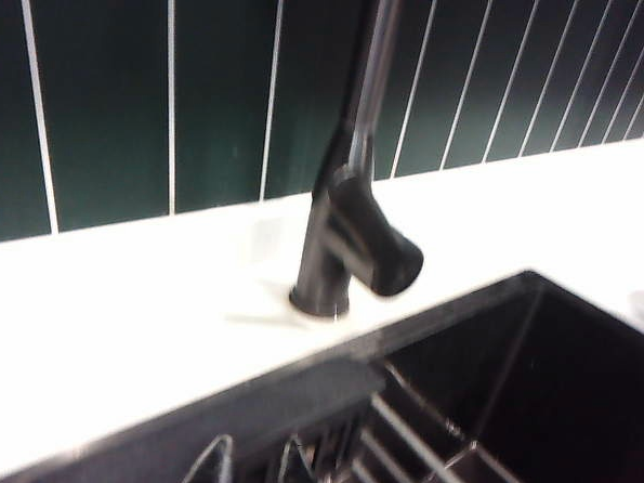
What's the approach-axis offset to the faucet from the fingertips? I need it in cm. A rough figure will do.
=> 21 centimetres
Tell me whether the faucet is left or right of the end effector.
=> Right
